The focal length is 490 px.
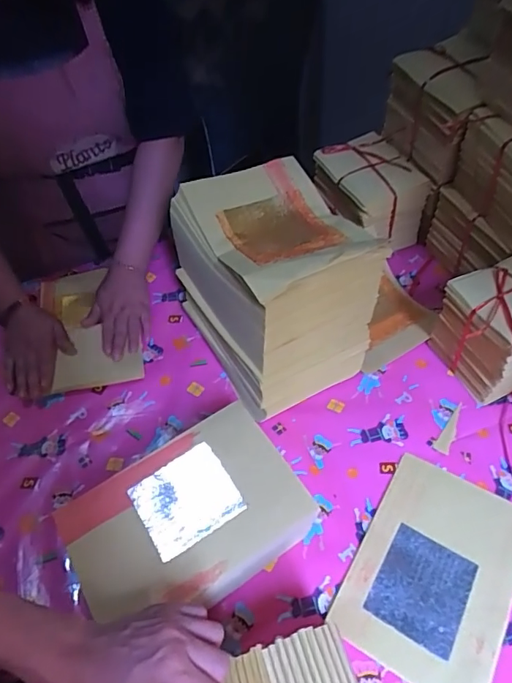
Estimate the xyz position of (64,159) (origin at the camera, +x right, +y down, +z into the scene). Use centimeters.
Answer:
(-29.4, -28.0, 74.7)

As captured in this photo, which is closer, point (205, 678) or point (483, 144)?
point (205, 678)

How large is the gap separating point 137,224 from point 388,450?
565mm

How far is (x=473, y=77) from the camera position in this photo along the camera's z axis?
0.67m

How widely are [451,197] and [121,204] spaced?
1.755 ft

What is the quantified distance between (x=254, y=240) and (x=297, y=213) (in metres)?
0.06

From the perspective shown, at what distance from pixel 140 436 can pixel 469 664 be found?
17.66 inches

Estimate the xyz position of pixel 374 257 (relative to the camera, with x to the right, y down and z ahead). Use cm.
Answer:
(12.4, -8.8, 51.2)

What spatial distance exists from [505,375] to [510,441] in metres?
0.09

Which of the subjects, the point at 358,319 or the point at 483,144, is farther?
the point at 483,144

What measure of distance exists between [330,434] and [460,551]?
198mm

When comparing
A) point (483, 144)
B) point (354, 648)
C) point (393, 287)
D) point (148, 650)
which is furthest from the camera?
point (393, 287)

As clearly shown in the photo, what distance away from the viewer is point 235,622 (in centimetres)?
51.3

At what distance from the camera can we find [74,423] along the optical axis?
26.34 inches

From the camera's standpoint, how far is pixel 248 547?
18.94 inches

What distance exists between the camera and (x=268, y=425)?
0.64 m

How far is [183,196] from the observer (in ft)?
1.94

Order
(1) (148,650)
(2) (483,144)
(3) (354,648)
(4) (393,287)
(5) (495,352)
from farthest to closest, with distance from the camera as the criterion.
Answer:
(4) (393,287), (2) (483,144), (5) (495,352), (3) (354,648), (1) (148,650)

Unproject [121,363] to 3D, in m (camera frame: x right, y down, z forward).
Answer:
(-0.198, 0.032, 0.717)

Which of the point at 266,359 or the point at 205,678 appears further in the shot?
the point at 266,359

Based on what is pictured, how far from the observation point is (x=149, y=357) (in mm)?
730

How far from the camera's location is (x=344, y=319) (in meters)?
0.58

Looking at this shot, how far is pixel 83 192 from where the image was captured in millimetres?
808
